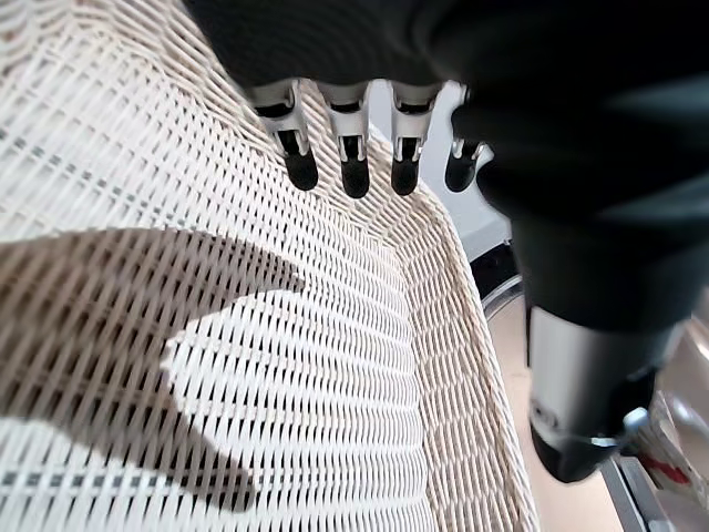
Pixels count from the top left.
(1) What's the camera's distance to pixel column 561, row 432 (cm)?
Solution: Its depth is about 7.8 cm.
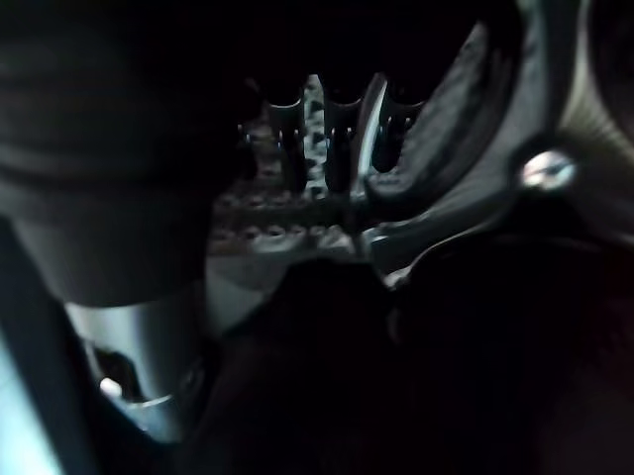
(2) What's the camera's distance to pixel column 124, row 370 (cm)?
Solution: Its depth is about 7.4 cm.
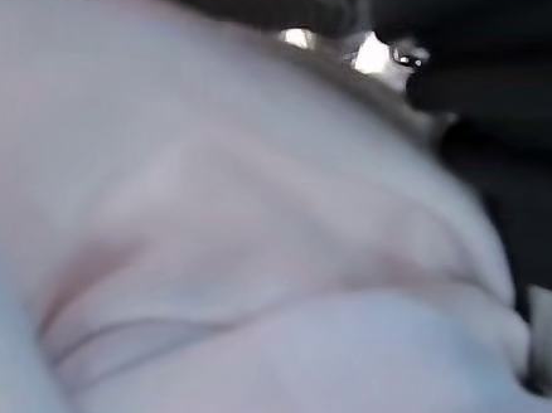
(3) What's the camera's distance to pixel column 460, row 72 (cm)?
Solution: Its depth is about 8.5 cm.
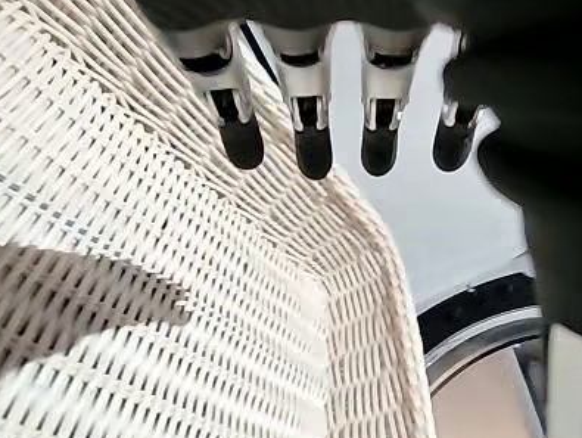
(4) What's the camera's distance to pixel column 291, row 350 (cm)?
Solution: Its depth is about 27.2 cm.
